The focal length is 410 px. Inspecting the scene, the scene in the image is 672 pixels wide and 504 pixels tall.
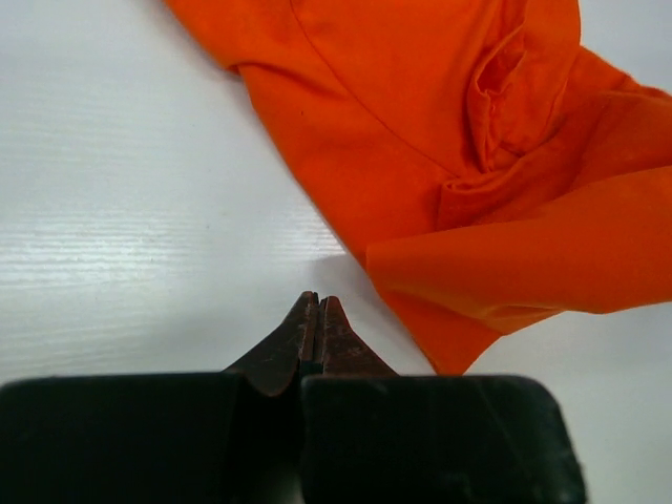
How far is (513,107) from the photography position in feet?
0.924

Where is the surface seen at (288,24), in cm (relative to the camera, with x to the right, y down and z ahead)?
(-2.9, -13.3, 23.3)

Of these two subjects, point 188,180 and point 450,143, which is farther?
point 450,143

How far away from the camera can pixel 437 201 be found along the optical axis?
25.8 cm

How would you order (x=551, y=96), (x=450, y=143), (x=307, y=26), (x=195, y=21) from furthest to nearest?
(x=551, y=96)
(x=450, y=143)
(x=307, y=26)
(x=195, y=21)

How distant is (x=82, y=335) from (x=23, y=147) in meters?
0.095

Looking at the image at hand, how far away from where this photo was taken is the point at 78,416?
0.033 meters

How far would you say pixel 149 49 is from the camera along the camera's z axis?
21.6 cm

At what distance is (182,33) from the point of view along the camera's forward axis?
22.2cm

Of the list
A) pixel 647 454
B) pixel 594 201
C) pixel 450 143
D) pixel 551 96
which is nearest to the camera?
pixel 594 201

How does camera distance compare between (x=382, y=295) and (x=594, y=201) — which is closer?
(x=594, y=201)

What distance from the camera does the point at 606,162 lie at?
0.228 m

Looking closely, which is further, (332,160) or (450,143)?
(450,143)

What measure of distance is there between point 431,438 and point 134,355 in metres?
0.208

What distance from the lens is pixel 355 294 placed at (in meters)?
0.245

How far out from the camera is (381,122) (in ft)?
0.817

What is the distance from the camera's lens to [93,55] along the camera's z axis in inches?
8.17

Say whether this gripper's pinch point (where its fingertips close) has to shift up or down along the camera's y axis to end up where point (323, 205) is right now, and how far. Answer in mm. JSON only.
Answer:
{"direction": "up", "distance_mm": 47}

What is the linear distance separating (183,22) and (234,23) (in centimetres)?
2.7

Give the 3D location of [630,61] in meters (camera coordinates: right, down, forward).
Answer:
(0.241, -0.162, 0.335)

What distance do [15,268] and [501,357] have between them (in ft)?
0.924

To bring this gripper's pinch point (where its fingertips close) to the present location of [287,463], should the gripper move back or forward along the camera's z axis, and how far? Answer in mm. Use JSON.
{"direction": "back", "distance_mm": 86}

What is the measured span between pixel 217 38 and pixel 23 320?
17.0 cm

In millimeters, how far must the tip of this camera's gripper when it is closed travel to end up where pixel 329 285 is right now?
90

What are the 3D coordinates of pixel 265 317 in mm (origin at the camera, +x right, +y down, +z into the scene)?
(-41, 33, 227)

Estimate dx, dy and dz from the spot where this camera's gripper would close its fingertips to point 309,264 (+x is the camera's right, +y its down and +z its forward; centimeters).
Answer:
(-1.1, -1.3, 8.7)
